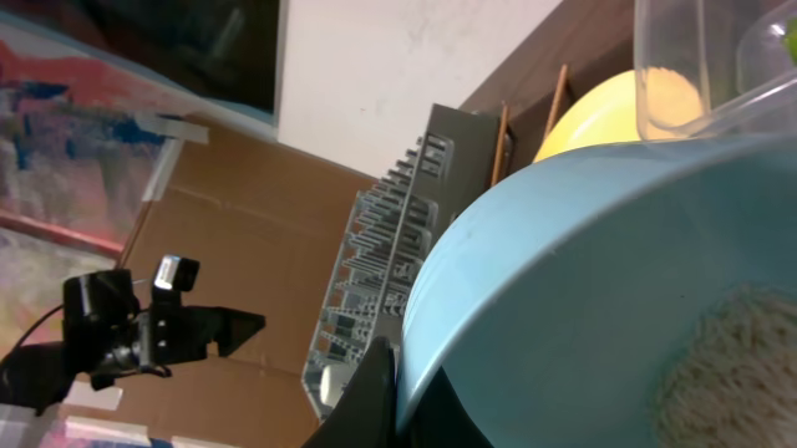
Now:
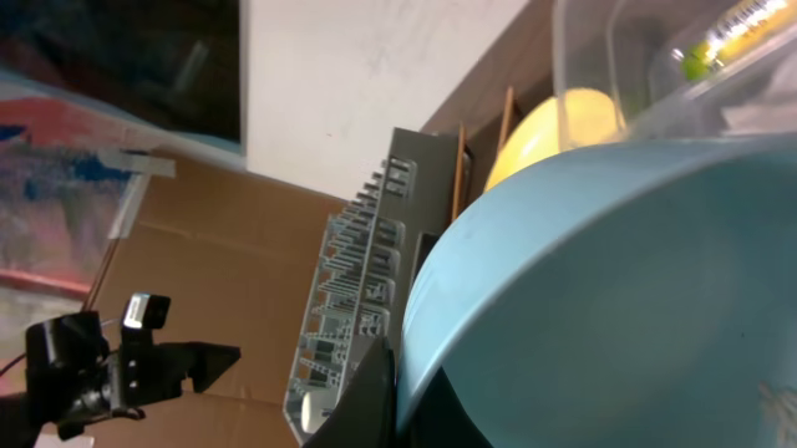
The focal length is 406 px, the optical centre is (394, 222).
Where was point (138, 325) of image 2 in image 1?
[168, 286]
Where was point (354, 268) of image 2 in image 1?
[381, 246]
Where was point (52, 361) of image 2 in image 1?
[87, 314]
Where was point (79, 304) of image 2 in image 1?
[112, 262]
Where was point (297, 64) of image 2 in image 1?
[335, 33]
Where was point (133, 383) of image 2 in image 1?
[162, 343]
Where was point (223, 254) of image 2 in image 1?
[251, 223]
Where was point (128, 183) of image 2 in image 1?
[163, 147]
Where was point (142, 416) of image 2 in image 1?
[169, 374]
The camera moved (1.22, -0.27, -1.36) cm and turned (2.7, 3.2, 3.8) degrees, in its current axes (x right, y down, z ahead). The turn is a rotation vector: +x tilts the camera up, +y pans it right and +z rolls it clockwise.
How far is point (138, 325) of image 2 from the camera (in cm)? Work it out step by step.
Match in image 1: (168, 286)
Lens distortion: small
Corrected for the turn = (168, 286) rotated by (-2.7, -3.2, -3.8) degrees = (141, 325)
Disparity in x = 141 - 138 = 3 px, too small to triangulate
Depth by eye ≈ 47.1 cm
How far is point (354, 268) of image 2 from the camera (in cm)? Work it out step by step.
Match in image 1: (381, 246)
Lens distortion: small
Corrected for the turn = (381, 246) rotated by (-2.7, -3.2, -3.8) degrees = (360, 267)
Disparity in x = 360 - 354 = 6 px, too small to triangulate
Depth by eye ≈ 68.6 cm
